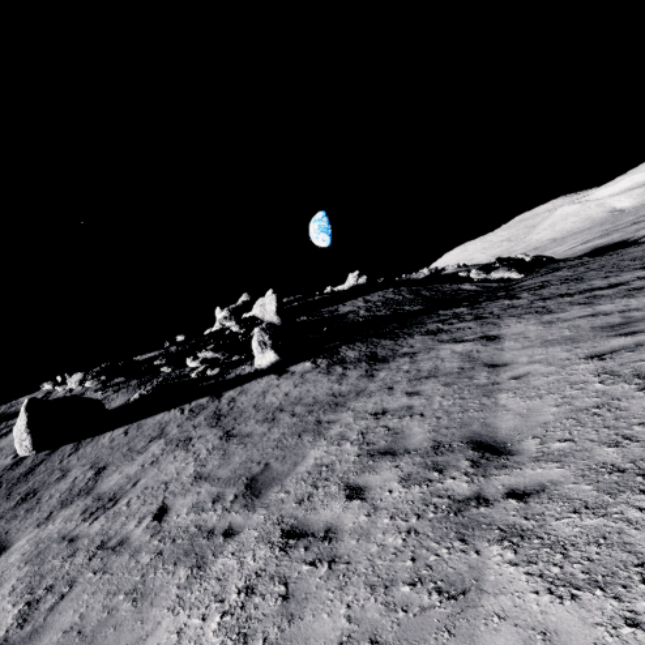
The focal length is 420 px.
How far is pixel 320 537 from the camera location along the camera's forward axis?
5.01 metres

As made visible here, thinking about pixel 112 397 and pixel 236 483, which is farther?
pixel 112 397

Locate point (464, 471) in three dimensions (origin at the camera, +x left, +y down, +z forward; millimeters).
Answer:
(-1758, 1889, 5358)

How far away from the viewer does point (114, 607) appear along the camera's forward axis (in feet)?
17.3

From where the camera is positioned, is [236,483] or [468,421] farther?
[236,483]

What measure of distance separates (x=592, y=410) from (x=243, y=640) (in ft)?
15.9

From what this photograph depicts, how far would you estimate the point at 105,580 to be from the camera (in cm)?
605

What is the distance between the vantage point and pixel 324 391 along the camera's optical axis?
12885 mm

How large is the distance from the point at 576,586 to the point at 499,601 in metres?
0.54

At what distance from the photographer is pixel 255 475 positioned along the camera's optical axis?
801cm

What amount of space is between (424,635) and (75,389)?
22.9 meters

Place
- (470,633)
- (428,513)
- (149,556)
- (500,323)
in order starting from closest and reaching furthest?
(470,633)
(428,513)
(149,556)
(500,323)

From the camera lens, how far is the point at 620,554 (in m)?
3.14

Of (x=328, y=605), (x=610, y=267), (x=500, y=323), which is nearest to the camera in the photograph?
(x=328, y=605)

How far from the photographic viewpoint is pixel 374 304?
3018 centimetres

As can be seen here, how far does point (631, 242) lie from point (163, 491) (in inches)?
2897

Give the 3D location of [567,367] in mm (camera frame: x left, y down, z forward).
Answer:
(-4181, 793, 7473)

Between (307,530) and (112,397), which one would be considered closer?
(307,530)

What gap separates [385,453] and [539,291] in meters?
13.9

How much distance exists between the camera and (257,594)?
4412mm

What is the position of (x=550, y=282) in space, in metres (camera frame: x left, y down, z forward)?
(-10.66, -1.83, 20.45)

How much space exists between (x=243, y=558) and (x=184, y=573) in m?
0.95

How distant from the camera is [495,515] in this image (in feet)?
14.0
